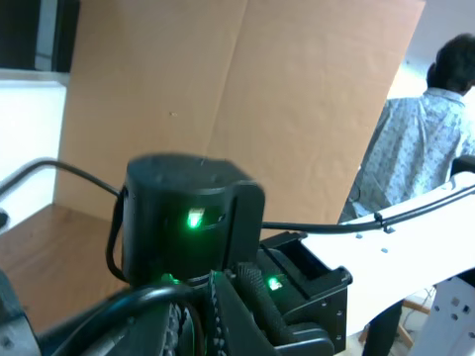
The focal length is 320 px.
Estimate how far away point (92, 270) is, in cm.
74.9
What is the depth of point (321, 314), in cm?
17.8
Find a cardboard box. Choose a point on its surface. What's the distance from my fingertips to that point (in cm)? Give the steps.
Where the fingertips would meet: at (192, 292), depth ≈ 9.5 cm
Cardboard box: at (242, 80), depth ≈ 81.9 cm
Ahead = object depth − fingertip depth = 81.9 − 9.5 = 72.4 cm
Right of the fingertips ≈ 12.1 cm
Down from the fingertips ≈ -28.4 cm
Straight-line distance = √(ahead² + right² + down²) = √(72.4² + 12.1² + (-28.4)²) = 78.7 cm
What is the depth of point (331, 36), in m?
0.778
